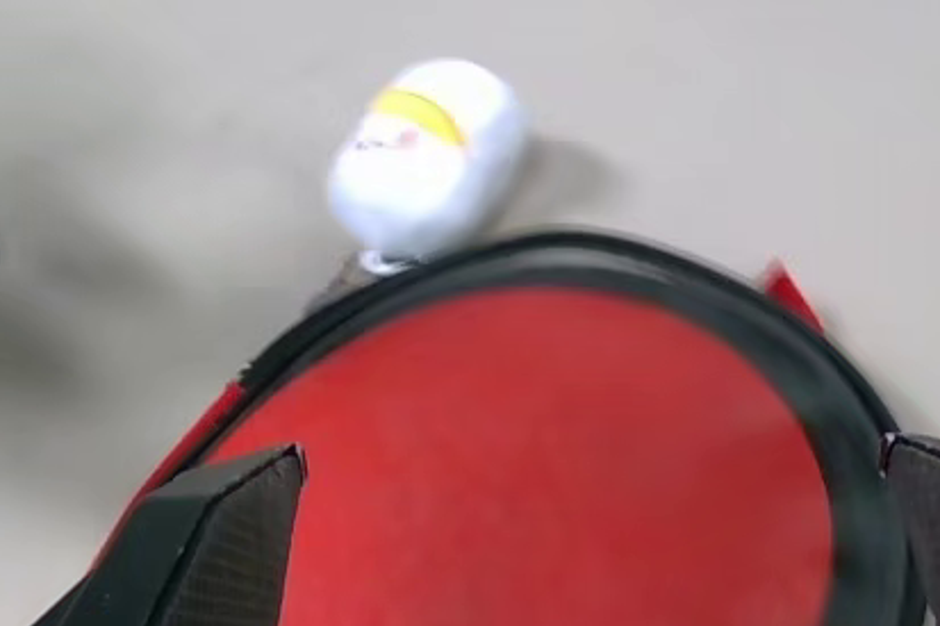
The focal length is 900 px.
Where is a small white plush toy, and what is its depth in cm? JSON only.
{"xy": [431, 158], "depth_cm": 27.6}
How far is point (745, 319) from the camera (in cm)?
23.5
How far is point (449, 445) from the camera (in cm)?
22.7
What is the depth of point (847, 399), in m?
0.216
